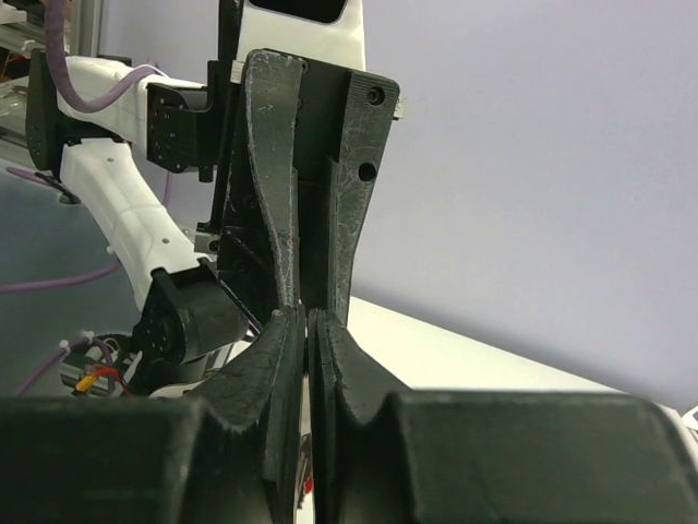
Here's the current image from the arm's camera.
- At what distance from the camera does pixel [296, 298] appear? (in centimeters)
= 15.8
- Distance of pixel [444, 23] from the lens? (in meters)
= 0.537
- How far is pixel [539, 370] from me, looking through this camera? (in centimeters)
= 74.8
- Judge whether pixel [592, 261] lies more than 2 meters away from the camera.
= no
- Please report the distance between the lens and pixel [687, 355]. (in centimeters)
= 75.8
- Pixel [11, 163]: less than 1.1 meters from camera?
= yes
